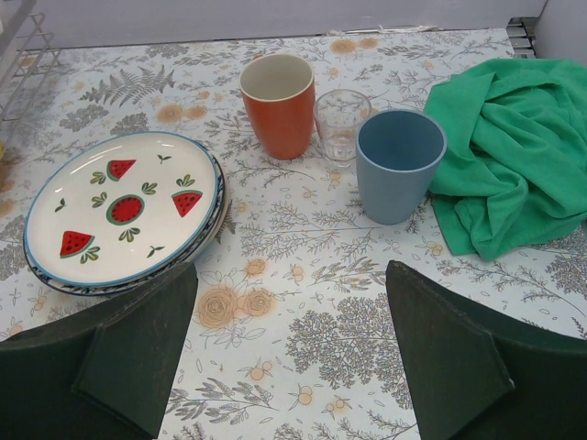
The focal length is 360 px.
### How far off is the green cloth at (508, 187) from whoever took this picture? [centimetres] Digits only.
31.9

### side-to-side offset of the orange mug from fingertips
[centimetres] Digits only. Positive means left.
+1.8

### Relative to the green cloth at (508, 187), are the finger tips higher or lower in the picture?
lower

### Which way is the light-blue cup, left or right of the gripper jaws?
right

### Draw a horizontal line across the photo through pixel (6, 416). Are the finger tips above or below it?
above

